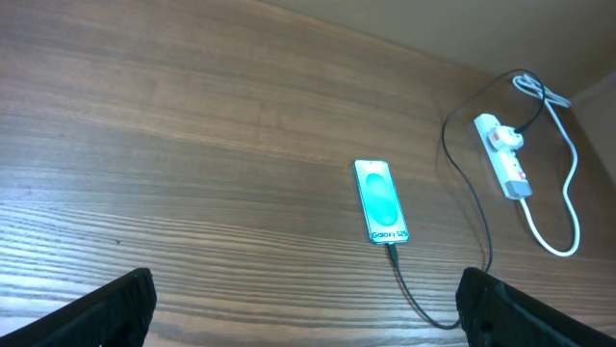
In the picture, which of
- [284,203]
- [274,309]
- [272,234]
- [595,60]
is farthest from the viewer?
[595,60]

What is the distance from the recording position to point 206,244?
0.390 m

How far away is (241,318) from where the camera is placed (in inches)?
14.35

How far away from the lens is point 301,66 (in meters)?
0.607

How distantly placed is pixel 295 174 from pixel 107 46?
34.9cm

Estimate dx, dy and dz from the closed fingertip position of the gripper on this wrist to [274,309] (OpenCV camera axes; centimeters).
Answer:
(-4.1, 13.2, 28.7)

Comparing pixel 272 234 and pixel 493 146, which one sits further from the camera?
pixel 493 146

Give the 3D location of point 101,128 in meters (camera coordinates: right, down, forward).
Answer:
(-0.276, -0.061, 0.412)

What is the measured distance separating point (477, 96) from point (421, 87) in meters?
0.181

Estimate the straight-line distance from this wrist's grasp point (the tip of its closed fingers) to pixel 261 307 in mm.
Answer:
315

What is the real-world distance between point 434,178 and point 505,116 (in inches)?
14.32

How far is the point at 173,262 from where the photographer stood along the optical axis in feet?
1.204

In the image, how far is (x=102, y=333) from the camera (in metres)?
0.072

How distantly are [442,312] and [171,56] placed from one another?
0.583 m

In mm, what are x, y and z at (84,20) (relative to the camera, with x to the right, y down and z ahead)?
(-351, -240, 482)

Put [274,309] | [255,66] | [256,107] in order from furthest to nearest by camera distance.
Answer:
[255,66] > [256,107] > [274,309]

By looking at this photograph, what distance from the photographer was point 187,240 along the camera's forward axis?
1.260 feet

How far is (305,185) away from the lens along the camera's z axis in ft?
1.579

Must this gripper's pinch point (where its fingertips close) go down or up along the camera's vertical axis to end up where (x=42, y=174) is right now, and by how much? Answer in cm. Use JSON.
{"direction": "up", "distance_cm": 3.3}

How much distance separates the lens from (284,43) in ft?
2.032

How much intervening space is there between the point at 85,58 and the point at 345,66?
1.487 feet

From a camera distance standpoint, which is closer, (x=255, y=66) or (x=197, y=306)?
(x=197, y=306)

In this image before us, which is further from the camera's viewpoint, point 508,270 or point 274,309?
point 508,270

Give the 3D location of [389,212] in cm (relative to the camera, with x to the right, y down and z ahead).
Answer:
(13.0, 6.1, 50.4)

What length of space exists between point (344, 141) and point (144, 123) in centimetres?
31.5

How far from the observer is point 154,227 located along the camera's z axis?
37.7 centimetres

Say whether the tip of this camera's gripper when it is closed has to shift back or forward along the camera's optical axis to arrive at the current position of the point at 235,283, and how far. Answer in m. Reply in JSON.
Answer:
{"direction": "forward", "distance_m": 0.285}
